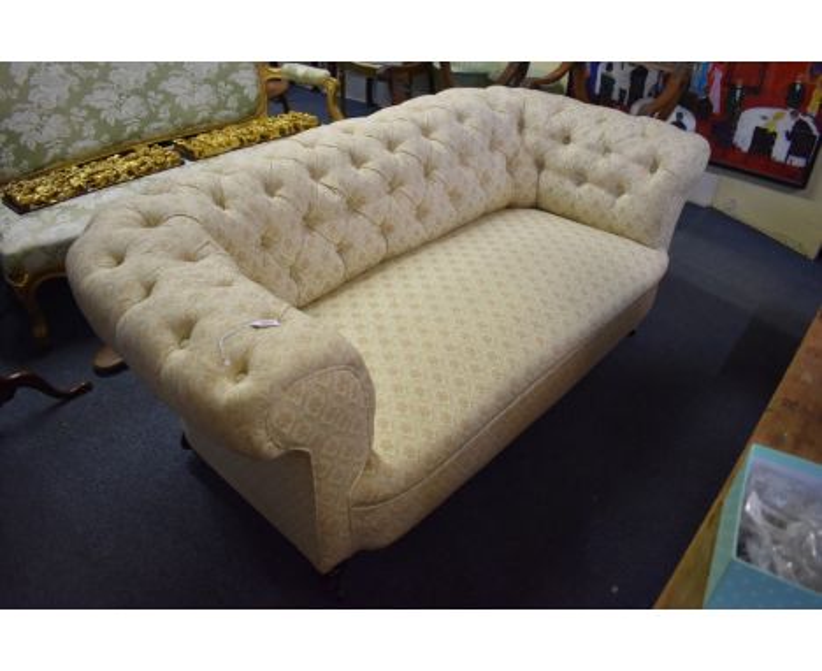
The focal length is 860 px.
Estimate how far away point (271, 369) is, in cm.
160.0
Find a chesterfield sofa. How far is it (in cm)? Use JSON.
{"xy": [389, 294], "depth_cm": 228.9}
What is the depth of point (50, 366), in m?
2.67
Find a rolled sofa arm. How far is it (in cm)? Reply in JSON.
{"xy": [218, 338], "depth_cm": 165.3}
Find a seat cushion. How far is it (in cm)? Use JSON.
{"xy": [475, 329], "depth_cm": 216.8}
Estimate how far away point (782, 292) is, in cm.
324.8
